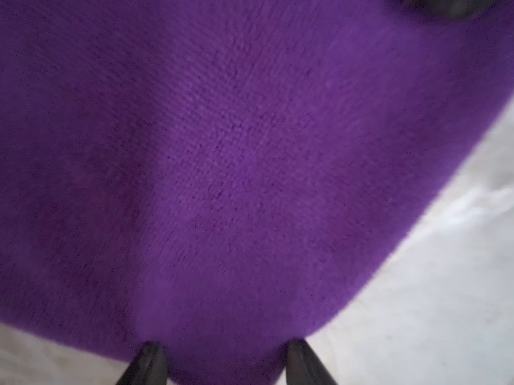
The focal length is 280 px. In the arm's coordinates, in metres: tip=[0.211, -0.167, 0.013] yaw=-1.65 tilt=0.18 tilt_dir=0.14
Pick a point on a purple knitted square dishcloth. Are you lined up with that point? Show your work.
Purple knitted square dishcloth: pixel (178, 128)
Where the gripper would land: (228, 347)
Offset right in the image ≈ -0.013 m
Offset up in the image ≈ 0.069 m
Image right, in the arm's axes = (cos(yaw), sin(yaw)) = (cos(-1.65), sin(-1.65)) = (-0.079, -0.997)
Image up, in the arm's axes = (-sin(yaw), cos(yaw)) = (0.997, -0.079)
Move = offset right × image right + offset up × image up = -0.013 × (-0.079, -0.997) + 0.069 × (0.997, -0.079) = (0.070, 0.008) m
New position = tip + move = (0.211, -0.167) + (0.070, 0.008) = (0.281, -0.159) m
Distance to move = √(0.070² + 0.008²) = 0.070 m
Lined up (within 0.02 m)? 0.070 ≥ 0.02, so no
